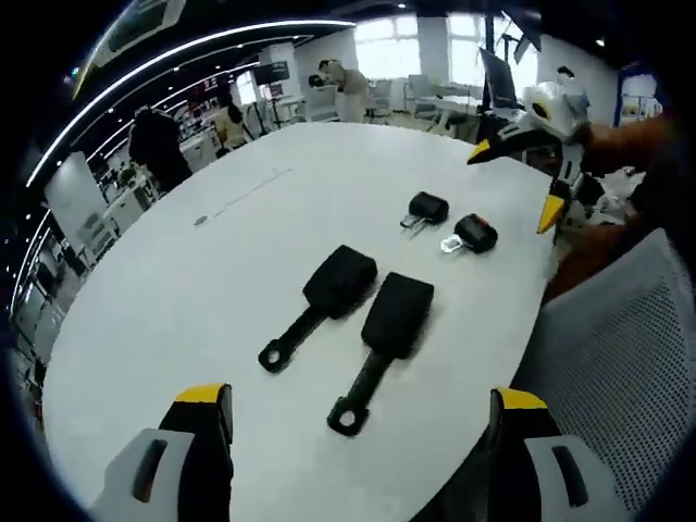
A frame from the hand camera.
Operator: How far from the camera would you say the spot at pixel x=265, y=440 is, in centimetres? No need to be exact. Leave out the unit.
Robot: 19
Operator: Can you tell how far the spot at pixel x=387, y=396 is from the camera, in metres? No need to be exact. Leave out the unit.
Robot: 0.21
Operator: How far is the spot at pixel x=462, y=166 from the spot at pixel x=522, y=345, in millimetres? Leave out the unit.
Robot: 482
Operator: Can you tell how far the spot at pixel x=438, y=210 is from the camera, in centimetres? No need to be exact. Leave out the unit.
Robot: 36
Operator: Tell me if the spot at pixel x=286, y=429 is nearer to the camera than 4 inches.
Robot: nope
